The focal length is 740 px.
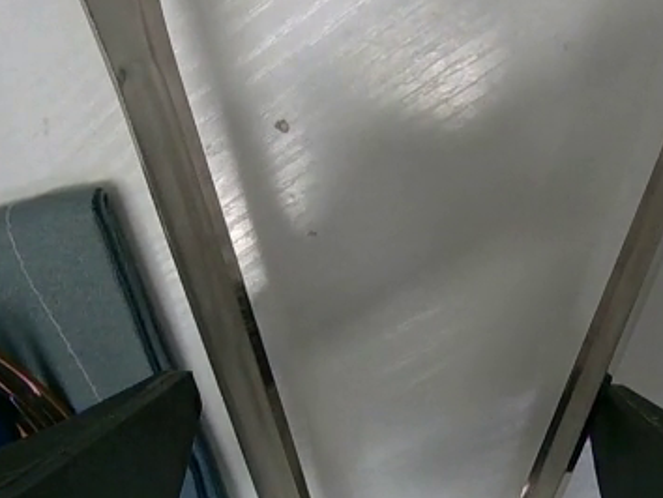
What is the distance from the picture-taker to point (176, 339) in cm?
17.3

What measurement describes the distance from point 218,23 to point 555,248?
8.0cm

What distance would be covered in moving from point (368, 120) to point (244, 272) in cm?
4.3

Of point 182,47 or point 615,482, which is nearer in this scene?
point 615,482

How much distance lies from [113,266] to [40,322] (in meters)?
0.03

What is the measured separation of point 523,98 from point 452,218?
2.7 cm

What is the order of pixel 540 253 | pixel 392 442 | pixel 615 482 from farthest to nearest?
pixel 392 442, pixel 540 253, pixel 615 482

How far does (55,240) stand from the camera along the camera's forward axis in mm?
165

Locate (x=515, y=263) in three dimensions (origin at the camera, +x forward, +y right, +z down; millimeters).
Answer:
(148, 38, 3)

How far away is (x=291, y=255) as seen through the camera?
16.0cm

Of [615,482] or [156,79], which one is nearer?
[615,482]

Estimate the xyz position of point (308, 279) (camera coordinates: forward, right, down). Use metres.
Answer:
(0.161, -0.005, 0.007)

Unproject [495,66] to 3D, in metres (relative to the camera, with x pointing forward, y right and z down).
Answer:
(0.139, 0.031, -0.034)

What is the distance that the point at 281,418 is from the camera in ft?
0.56

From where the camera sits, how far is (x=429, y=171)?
14.8cm

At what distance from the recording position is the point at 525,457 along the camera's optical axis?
0.16 metres

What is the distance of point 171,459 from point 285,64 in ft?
0.26

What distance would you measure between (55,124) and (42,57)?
14 millimetres

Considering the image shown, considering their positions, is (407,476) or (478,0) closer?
(478,0)

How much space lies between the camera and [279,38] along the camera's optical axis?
14.8 cm

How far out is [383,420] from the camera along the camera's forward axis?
166mm

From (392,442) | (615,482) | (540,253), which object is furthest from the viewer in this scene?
(392,442)

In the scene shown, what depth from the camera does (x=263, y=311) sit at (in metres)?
0.17
